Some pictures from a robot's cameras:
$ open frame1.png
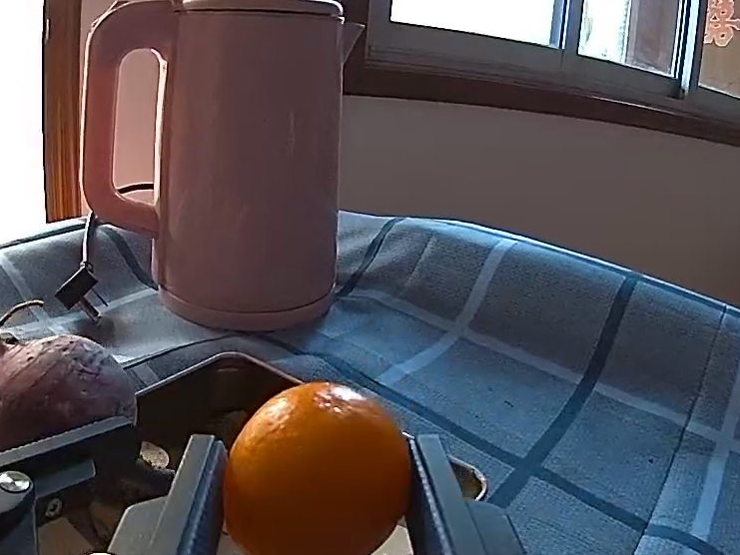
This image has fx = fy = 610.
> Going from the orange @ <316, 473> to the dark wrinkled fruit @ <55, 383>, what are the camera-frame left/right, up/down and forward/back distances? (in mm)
left: 70 millimeters, up: 7 millimeters, forward: 52 millimeters
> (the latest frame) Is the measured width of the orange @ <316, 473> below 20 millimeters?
no
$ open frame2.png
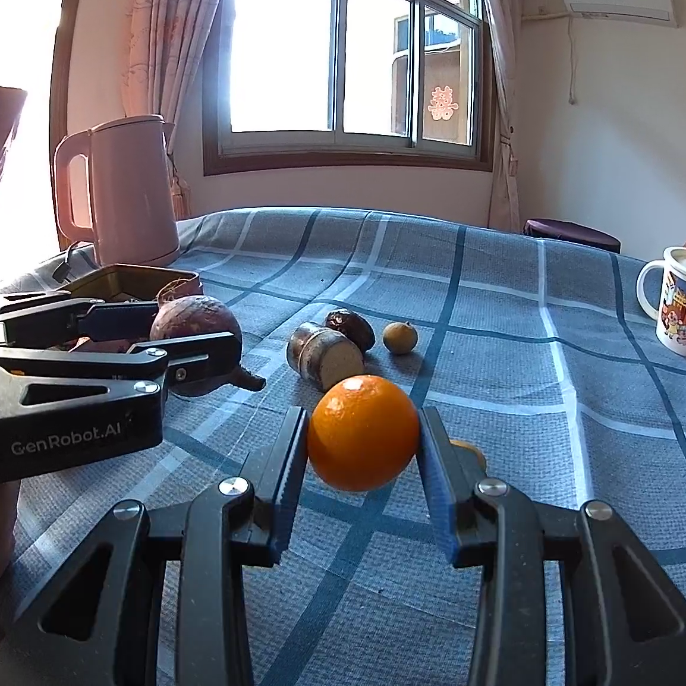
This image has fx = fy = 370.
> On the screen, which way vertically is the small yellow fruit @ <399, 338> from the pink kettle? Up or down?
down
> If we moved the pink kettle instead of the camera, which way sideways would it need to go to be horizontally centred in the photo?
right
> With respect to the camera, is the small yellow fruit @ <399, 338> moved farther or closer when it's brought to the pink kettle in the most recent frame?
farther
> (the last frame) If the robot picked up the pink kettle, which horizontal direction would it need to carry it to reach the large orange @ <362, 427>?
right
